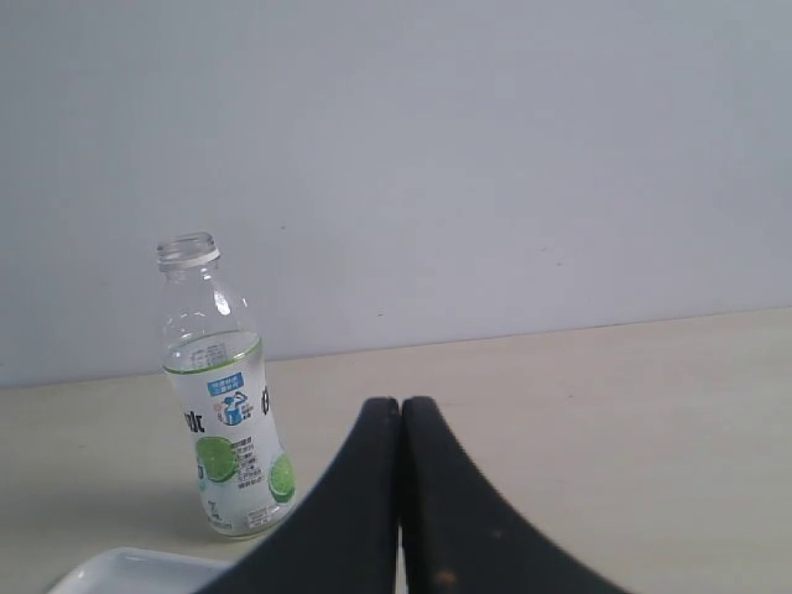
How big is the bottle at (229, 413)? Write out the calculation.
Physical size ≈ 21.4 cm
Opposite edges: (179, 237), (262, 528)
Size in the image = √((262 - 179)² + (528 - 237)²) = 303 px
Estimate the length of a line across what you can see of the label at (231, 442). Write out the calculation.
Physical size ≈ 5.6 cm
Opposite edges: (196, 452), (276, 430)
Size in the image = √((276 - 196)² + (452 - 430)²) = 83 px
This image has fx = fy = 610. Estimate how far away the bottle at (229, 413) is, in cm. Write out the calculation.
Distance from the camera = focal length × physical size / size in the image = 610 × 21.4 / 303 = 43.1 cm
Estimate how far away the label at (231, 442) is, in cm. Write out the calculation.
Distance from the camera = focal length × physical size / size in the image = 610 × 5.6 / 83 = 41.2 cm
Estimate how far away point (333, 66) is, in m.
0.606
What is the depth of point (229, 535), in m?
0.439
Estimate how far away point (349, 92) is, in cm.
61.5
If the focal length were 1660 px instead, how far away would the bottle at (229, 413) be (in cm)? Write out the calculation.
Distance from the camera = focal length × physical size / size in the image = 1660 × 21.4 / 303 = 117.2 cm
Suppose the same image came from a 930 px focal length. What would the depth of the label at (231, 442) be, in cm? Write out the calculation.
Distance from the camera = focal length × physical size / size in the image = 930 × 5.6 / 83 = 62.7 cm
